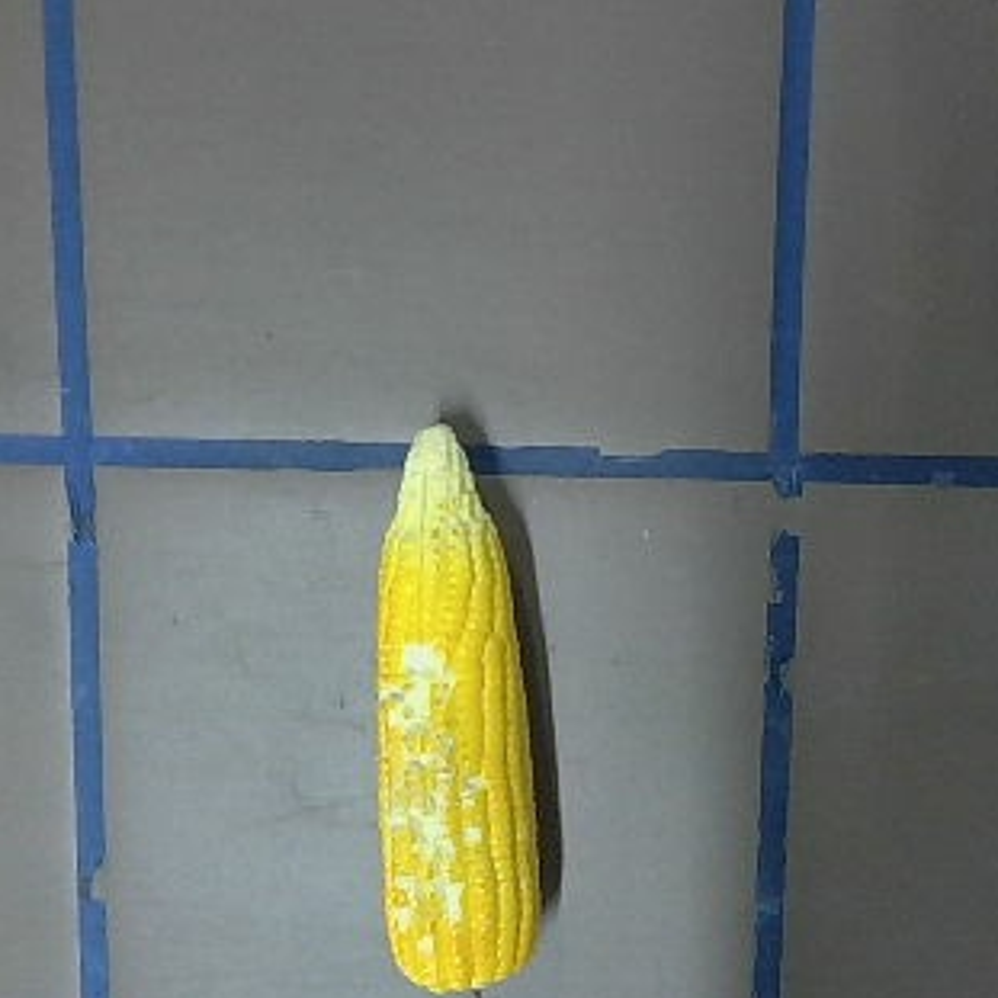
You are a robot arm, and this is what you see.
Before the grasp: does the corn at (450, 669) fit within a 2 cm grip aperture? no
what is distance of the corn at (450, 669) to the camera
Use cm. 47.0 cm
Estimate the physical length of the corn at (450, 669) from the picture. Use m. 0.183 m
